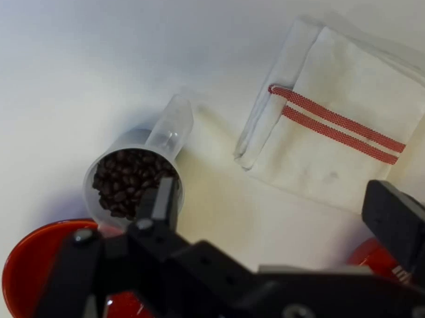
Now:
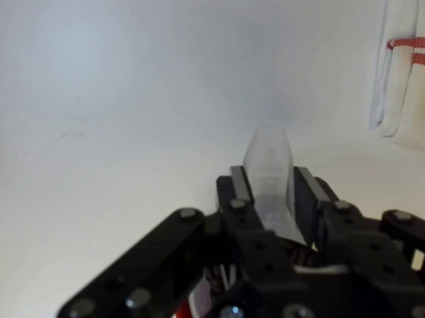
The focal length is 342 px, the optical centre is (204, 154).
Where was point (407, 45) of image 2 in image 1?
[283, 96]
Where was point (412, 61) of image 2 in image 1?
[281, 112]
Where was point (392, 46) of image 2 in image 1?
[271, 91]
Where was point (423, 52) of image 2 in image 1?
[293, 107]
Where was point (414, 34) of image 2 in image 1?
[292, 87]
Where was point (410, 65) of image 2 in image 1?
[279, 115]
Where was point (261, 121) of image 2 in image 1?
[136, 121]
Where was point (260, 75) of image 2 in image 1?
[146, 75]
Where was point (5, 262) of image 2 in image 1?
out of view
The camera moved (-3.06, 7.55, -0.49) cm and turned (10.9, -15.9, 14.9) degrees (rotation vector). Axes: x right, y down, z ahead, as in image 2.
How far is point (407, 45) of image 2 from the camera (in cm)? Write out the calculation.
In image 1: (283, 96)
Lens distortion: small
With the camera's turn undone = (283, 96) rotated by (-10.9, 15.9, -14.9) degrees = (378, 126)
Parallax in y = 126 − 45 = 81 px
Pixels from centre = 126 − 154 = -28 px
Depth = (focal length × move down − pixels from centre × move ahead) / parallax = (342 × 7.55 − (-28) × (-0.49)) / 81 = (2582.1 − 13.72) / 81 = 2568.38 / 81 = 31.7 cm
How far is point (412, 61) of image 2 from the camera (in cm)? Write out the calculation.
In image 1: (281, 112)
Lens distortion: small
With the camera's turn undone = (281, 112) rotated by (-10.9, 15.9, -14.9) degrees = (381, 143)
Parallax in y = 143 − 61 = 82 px
Pixels from centre = 143 − 154 = -11 px
Depth = (focal length × move down − pixels from centre × move ahead) / parallax = (342 × 7.55 − (-11) × (-0.49)) / 82 = (2582.1 − 5.39) / 82 = 2576.71 / 82 = 31.4 cm
